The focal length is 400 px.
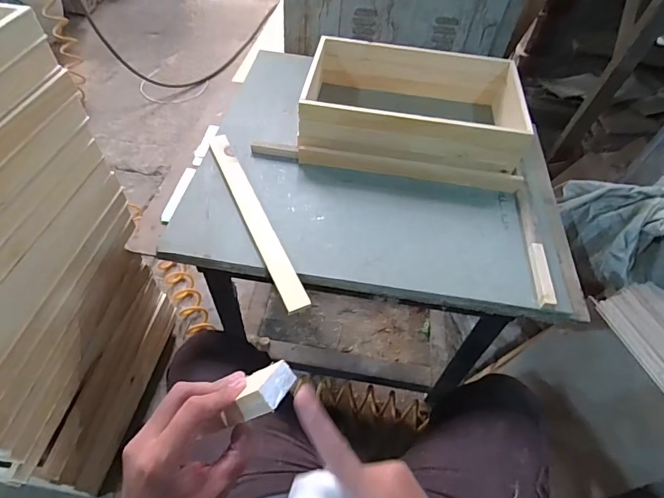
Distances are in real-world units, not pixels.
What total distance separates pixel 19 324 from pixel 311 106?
20.52 inches

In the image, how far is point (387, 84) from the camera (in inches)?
34.81

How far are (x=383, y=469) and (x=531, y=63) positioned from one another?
6.006 ft

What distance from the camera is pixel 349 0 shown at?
1327 mm

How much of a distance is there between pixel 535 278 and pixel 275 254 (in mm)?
377

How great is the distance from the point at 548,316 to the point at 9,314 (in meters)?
0.70

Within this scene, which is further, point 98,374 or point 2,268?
point 98,374

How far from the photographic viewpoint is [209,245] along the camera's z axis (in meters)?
0.60

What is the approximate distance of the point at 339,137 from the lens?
2.363 ft

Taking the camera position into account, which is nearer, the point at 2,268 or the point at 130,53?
the point at 2,268

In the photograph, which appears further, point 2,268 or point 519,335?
point 519,335

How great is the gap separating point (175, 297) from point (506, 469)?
2.714ft

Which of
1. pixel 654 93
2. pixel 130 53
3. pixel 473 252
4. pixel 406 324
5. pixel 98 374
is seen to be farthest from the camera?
pixel 130 53

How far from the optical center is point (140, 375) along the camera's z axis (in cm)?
84.4

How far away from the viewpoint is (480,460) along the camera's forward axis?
0.52 metres

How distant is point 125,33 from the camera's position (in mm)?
1900

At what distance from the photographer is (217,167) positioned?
0.69 metres

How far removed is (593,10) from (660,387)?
1.29m

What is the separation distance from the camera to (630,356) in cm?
64.4

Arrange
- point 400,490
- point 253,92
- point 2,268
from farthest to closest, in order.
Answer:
1. point 253,92
2. point 2,268
3. point 400,490

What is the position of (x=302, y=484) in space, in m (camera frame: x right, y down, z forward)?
(-0.019, 0.156, 0.269)

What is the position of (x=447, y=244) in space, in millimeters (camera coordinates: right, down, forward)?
(182, -7, 636)

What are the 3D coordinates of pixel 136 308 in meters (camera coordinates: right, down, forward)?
(-0.385, 0.117, 0.797)
